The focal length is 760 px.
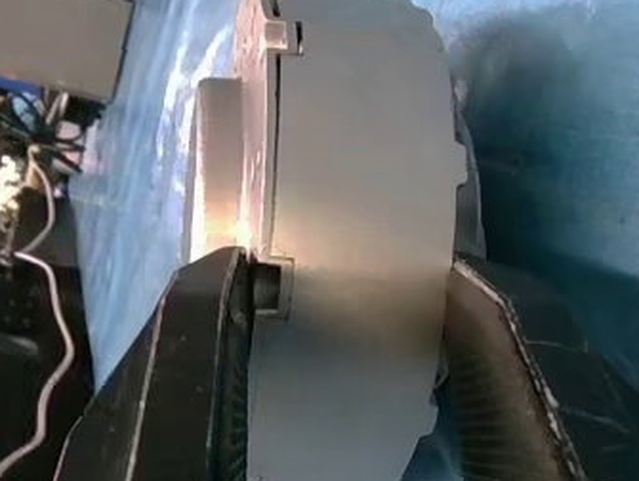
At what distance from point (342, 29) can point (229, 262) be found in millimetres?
38

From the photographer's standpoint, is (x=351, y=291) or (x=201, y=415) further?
(x=351, y=291)

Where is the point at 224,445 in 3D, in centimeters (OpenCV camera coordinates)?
(-0.8, 1.8, 6.5)

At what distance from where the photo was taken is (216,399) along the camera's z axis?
68 millimetres

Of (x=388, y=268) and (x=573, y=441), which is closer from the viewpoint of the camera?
(x=573, y=441)

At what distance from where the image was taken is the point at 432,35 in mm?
111

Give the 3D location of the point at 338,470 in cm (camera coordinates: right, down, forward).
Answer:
(0.3, 3.3, 10.8)

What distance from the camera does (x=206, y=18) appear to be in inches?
16.36

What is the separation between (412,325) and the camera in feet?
0.313

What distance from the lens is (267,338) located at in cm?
9.3

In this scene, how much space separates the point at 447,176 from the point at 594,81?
1.35 inches

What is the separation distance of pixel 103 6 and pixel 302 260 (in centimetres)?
80.8

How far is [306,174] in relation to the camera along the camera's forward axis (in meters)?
0.093

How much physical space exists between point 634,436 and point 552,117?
0.068 metres

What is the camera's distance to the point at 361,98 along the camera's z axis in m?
0.098

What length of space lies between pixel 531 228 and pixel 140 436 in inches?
3.07

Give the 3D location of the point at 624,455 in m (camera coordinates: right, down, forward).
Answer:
(0.025, 0.017, 0.064)

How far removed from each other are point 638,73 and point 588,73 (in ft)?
0.034

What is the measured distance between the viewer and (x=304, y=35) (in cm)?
10.2

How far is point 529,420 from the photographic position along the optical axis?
0.226 ft
